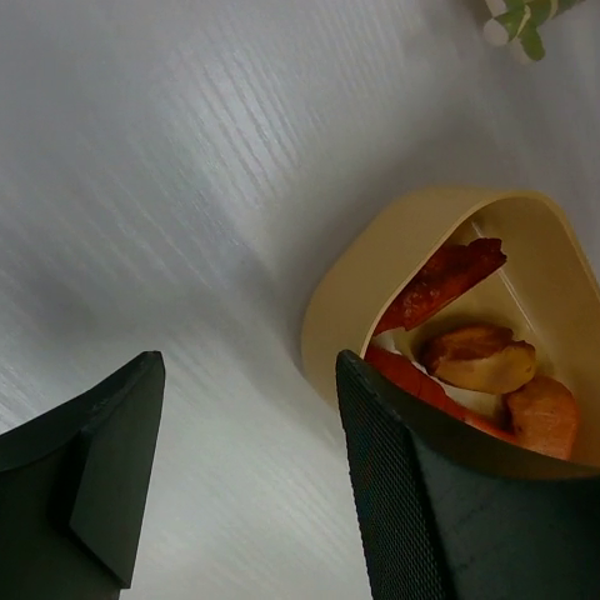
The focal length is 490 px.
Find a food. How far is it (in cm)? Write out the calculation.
Pixel: (479, 356)
Opposite edges: (473, 389), (485, 324)
Size in pixels = √((485 - 473)² + (389 - 324)²) = 66 px
Physical size ≈ 2.8 cm
Distance from the camera = focal length × physical size / size in pixels = 490 × 2.8 / 66 = 20.8 cm
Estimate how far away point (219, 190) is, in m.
0.156
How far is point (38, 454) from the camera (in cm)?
7.4
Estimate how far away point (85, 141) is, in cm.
13.7
